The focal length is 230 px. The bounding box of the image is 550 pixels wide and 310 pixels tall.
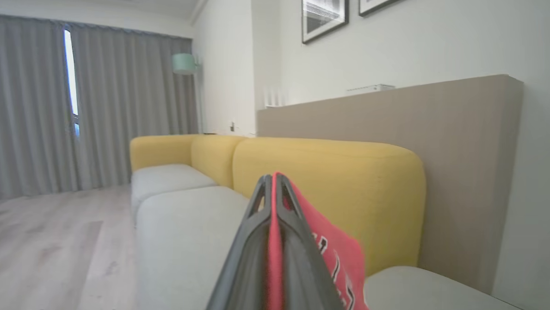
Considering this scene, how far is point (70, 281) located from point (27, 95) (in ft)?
8.56

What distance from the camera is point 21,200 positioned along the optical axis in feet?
7.48

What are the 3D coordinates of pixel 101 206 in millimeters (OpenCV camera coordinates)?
(-1698, 502, 2136)

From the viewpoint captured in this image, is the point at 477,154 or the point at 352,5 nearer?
the point at 477,154

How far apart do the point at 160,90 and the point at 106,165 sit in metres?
1.24

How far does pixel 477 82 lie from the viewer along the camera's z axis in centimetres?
69.7

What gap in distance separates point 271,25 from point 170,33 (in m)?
1.93

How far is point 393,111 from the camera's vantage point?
0.93 meters

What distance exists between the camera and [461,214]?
0.74 meters

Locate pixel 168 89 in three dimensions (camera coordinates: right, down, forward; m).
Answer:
(-1.519, -0.933, 3.237)

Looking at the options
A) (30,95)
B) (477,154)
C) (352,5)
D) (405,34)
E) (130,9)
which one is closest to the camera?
(477,154)

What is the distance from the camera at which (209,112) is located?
291.5 cm

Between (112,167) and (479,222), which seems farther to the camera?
(112,167)

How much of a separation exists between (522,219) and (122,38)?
396.7 cm

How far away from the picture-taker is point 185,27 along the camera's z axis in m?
3.21

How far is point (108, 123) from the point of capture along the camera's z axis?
2.87 metres

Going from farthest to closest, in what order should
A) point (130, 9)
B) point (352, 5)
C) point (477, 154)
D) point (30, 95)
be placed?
point (130, 9), point (30, 95), point (352, 5), point (477, 154)

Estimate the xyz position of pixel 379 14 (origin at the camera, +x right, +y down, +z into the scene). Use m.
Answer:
(0.569, -0.763, 1.244)

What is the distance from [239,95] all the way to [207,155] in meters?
0.63

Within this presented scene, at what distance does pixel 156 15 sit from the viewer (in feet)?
9.83

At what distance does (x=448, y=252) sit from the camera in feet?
2.54

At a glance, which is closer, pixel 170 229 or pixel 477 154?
pixel 477 154

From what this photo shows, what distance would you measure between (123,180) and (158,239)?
273.2cm
